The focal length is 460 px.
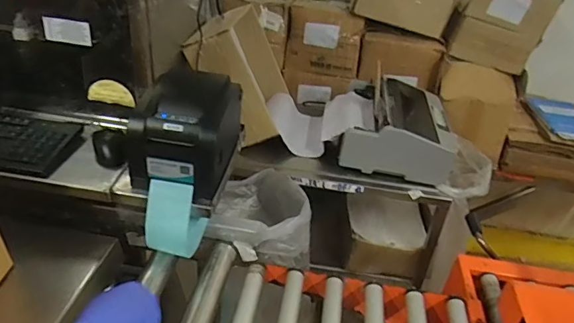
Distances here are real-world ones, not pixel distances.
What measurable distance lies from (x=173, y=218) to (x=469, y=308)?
53.1 centimetres

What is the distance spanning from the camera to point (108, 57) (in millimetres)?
893

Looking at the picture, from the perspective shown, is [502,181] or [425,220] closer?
[425,220]

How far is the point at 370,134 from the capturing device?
41.97 inches

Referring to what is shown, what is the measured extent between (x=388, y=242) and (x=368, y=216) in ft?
0.348

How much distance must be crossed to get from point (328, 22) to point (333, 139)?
0.498 metres

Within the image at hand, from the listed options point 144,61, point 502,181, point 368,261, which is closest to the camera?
point 144,61

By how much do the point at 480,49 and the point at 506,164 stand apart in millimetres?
405

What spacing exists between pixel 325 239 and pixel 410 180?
36.5cm

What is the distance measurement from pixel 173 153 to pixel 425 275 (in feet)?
2.646

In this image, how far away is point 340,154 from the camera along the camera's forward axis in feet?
3.692

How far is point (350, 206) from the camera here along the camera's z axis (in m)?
1.270

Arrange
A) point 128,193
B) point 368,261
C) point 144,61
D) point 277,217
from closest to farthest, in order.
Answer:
point 128,193, point 144,61, point 277,217, point 368,261

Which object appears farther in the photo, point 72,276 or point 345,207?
point 345,207

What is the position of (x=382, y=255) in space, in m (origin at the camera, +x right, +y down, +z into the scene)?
(0.246, 0.244, 1.177)

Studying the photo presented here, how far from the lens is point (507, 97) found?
1414 millimetres

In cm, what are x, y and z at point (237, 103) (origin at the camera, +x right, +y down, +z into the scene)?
(-9.6, -11.2, 88.1)

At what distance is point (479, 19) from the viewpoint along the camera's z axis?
4.396 feet

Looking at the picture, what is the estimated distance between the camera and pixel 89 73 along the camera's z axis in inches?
36.26

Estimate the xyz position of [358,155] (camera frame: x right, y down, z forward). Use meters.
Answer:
(0.174, -0.015, 1.099)

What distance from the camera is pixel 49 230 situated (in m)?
0.865

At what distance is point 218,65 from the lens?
3.452 ft

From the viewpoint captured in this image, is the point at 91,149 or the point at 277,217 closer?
the point at 91,149
